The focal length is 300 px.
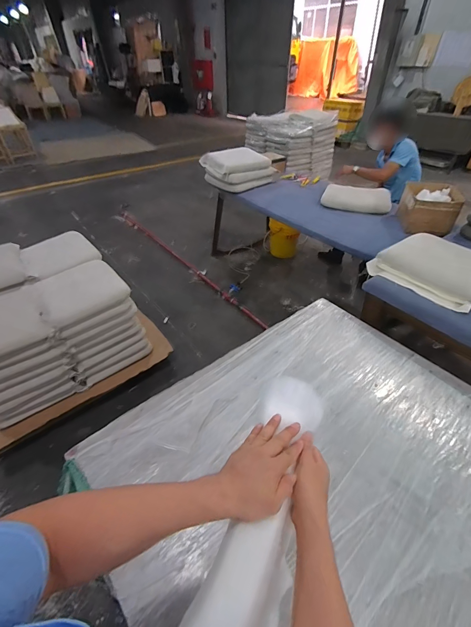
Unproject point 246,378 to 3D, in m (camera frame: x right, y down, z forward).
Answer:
(0.040, 0.242, 1.122)

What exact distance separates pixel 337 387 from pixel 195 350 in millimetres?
1172

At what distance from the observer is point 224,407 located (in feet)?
3.42

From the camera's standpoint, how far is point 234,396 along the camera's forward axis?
3.515 ft

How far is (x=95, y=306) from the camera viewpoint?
1560 mm

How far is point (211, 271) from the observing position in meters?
2.78

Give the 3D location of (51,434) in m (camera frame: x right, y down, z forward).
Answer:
(-0.979, 0.644, 1.615)

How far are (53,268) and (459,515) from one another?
2.04 meters

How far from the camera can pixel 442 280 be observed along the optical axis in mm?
1273

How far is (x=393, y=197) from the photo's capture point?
2.33 meters

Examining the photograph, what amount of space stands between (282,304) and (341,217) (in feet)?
2.70

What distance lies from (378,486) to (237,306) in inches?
67.69

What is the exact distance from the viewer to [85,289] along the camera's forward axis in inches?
63.08

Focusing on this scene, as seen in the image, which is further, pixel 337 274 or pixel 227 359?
pixel 337 274

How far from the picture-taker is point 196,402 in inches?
40.98

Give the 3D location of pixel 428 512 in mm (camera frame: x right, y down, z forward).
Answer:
(500, 515, 787)

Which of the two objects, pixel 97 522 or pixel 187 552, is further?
pixel 187 552

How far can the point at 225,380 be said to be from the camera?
43.93 inches

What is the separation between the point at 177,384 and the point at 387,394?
2.429ft

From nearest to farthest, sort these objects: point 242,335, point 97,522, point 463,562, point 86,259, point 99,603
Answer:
point 97,522 → point 463,562 → point 99,603 → point 86,259 → point 242,335

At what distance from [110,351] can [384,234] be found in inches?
67.22

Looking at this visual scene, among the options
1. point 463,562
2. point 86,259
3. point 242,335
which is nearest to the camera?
point 463,562

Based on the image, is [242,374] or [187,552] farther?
[242,374]
